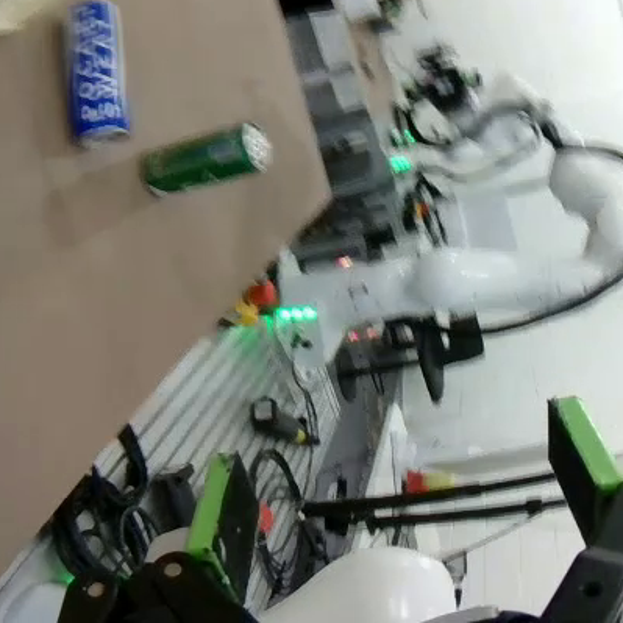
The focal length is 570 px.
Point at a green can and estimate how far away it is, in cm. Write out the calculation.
Pixel: (216, 158)
Edges: (200, 137), (212, 183)
Apparent span = sqrt((212 - 200)**2 + (183 - 137)**2) = 48 px
Real span ~ 4.7 cm
Depth = focal length * real span / apparent span = 570 * 4.7 / 48 = 55.8 cm
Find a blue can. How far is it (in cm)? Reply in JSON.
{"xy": [97, 100], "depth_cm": 44.1}
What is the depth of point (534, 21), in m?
3.837
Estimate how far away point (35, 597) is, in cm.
38.5
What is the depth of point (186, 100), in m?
0.666
